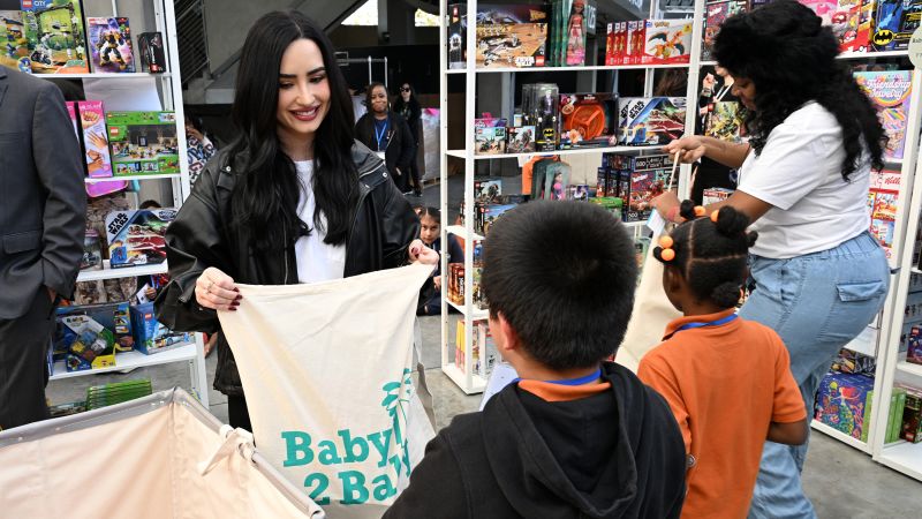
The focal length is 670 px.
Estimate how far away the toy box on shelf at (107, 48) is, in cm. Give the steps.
Opposite edges: (110, 17), (110, 72)
True span: about 24.3 cm
Span in pixels = 72 - 17 = 55 px
Depth = focal length * true span / span in pixels = 670 * 24.3 / 55 = 296.0 cm
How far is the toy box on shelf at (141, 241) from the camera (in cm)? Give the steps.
Opposite edges: (105, 219), (173, 219)
True span: about 31.1 cm
Span in pixels = 173 - 105 = 68 px
Depth = focal length * true span / span in pixels = 670 * 31.1 / 68 = 306.4 cm
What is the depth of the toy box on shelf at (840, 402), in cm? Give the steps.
Opposite edges: (856, 373), (848, 435)
True span: about 30.6 cm
Span in pixels = sqrt((856 - 848)^2 + (435 - 373)^2) = 63 px
Depth = focal length * true span / span in pixels = 670 * 30.6 / 63 = 325.4 cm
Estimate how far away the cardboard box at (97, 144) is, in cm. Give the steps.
Opposite edges: (89, 100), (100, 178)
True span: about 34.1 cm
Span in pixels = sqrt((100 - 89)^2 + (178 - 100)^2) = 79 px
Depth = focal length * true span / span in pixels = 670 * 34.1 / 79 = 289.2 cm
